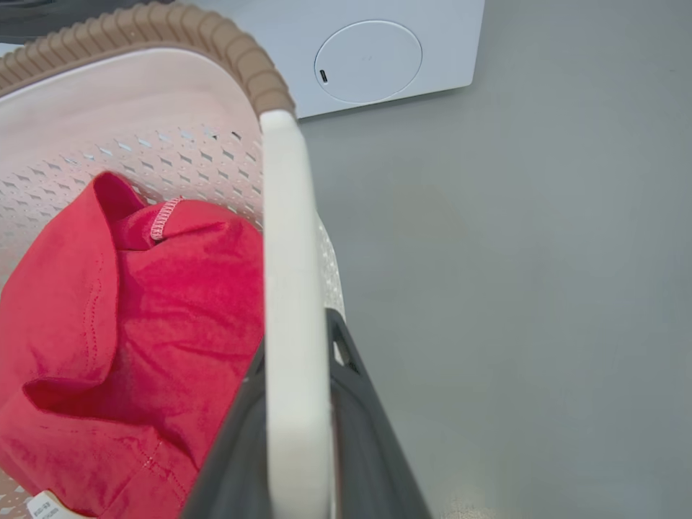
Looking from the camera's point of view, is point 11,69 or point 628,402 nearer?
point 11,69

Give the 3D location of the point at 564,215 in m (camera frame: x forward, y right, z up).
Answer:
(0.203, 0.116, 0.024)

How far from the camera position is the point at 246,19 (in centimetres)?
14.7

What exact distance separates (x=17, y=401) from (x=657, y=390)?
290 mm

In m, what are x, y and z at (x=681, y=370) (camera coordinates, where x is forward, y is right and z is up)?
(0.179, 0.157, -0.052)

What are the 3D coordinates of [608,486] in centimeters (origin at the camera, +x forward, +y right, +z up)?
(17.5, 12.3, -10.6)

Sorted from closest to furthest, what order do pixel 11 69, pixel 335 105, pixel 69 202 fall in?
pixel 11 69 → pixel 69 202 → pixel 335 105

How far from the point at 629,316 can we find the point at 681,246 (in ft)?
0.142

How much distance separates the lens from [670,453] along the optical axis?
0.568 feet

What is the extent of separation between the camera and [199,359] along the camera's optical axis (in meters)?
0.159

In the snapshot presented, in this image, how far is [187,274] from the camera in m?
0.166

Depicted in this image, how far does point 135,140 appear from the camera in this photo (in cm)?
14.1

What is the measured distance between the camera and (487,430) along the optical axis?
0.191 m

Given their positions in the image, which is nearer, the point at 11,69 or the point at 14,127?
the point at 11,69

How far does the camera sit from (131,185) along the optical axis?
165mm

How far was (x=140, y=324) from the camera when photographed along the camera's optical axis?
0.523 feet

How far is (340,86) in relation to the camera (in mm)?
199

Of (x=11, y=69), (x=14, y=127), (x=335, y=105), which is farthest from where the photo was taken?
(x=335, y=105)

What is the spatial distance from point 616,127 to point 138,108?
0.239 metres

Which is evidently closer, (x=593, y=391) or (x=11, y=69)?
(x=11, y=69)

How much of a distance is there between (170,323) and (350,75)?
160 mm

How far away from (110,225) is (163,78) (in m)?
0.087

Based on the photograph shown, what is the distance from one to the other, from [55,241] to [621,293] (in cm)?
28.5
